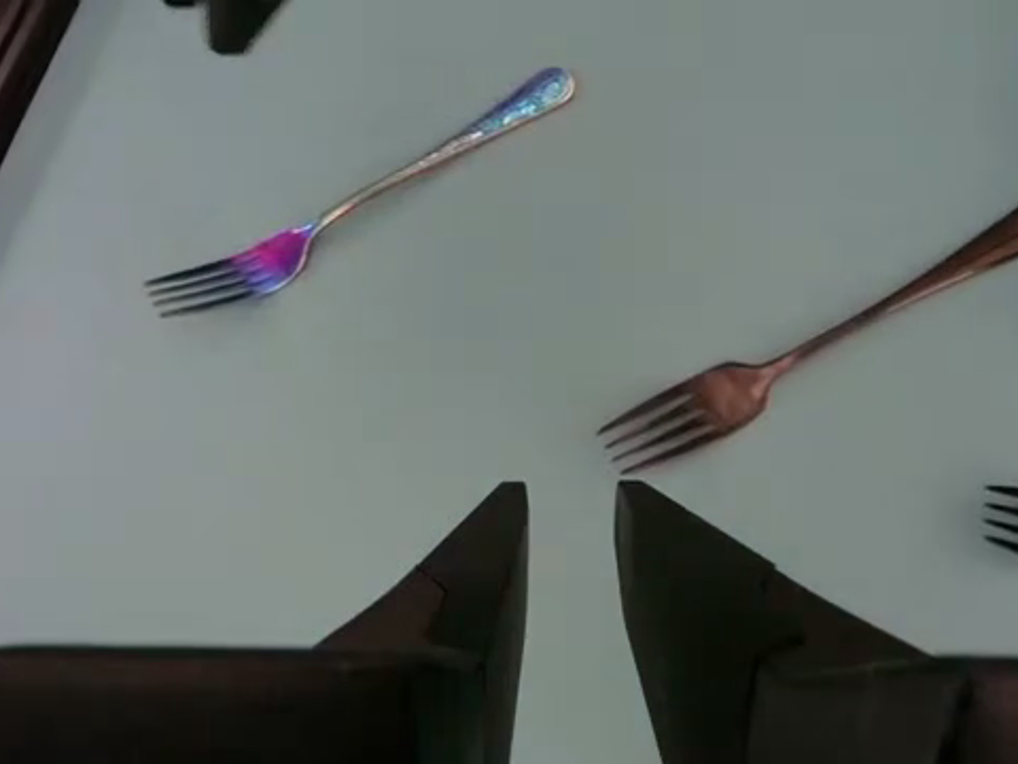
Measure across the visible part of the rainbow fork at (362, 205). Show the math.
Actual span ≈ 21.1 cm
Endpoints: (160, 314), (573, 93)
Span in the image = √((573 − 160)² + (314 − 93)²) = 468 px
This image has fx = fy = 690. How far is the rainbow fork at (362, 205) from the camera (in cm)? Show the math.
Depth = focal length × actual span ÷ span in the image = 690 × 21.1 ÷ 468 = 31.1 cm
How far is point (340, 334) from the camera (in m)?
0.29
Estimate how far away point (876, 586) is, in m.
0.24
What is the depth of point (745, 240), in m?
0.28
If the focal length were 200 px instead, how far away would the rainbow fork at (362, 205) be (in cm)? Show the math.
Depth = focal length × actual span ÷ span in the image = 200 × 21.1 ÷ 468 = 9.0 cm
